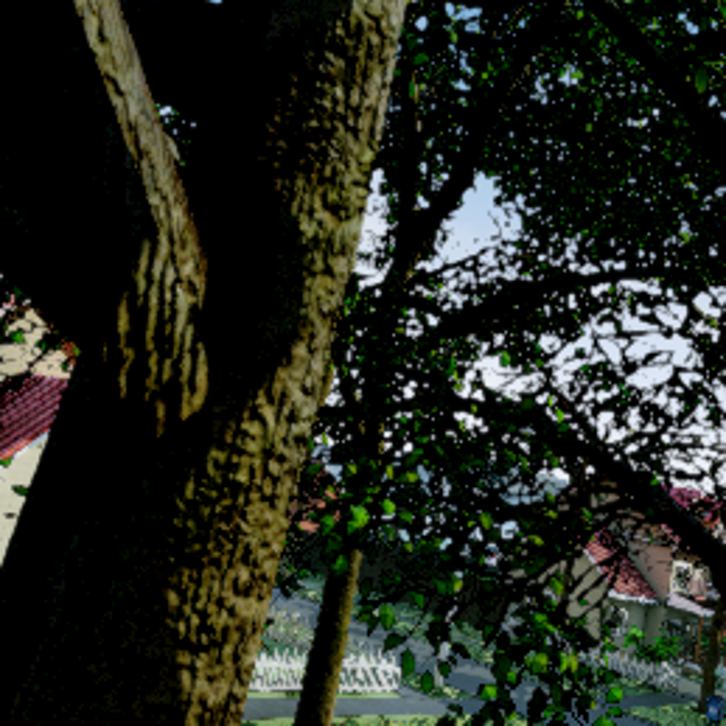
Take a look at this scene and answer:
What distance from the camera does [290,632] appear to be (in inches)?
1160

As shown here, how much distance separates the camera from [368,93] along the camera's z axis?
89.0 inches

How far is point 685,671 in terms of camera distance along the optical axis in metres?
49.6

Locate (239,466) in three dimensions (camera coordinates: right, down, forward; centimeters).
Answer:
(-29, 23, 200)

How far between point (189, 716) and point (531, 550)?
6.64 meters

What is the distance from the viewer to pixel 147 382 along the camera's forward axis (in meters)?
1.90

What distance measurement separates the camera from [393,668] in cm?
2643

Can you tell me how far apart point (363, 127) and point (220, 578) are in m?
1.15

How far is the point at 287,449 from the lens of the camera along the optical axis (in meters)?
2.09

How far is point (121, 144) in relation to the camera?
1653 millimetres

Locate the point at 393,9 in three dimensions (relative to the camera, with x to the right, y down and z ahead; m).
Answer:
(0.06, -0.89, 2.28)

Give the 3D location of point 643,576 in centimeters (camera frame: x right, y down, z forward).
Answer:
(1451, 1146, 5179)

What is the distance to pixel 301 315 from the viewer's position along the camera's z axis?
6.99 ft

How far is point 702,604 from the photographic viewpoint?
5103cm
